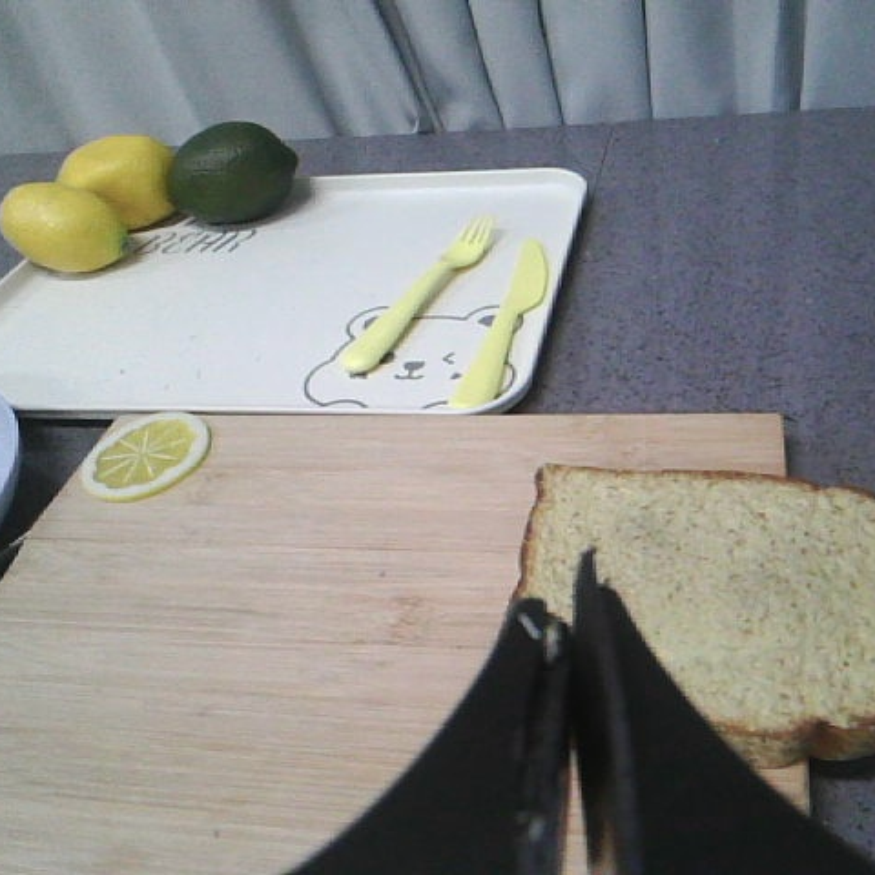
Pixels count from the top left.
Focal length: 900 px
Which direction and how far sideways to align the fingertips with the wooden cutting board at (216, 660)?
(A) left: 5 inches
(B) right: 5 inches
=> (A)
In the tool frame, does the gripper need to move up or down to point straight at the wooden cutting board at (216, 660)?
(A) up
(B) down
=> (B)
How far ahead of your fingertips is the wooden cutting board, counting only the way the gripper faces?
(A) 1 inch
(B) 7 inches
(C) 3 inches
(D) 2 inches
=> (B)
